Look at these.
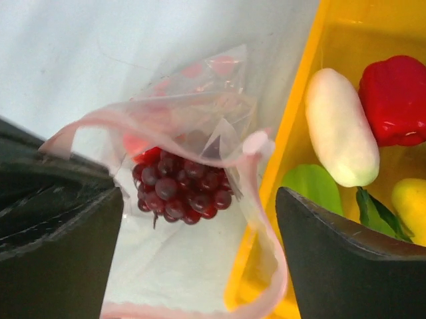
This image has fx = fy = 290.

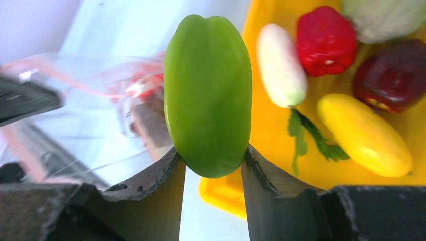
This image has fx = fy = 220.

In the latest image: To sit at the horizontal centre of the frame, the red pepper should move left.
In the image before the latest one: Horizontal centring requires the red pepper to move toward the left.
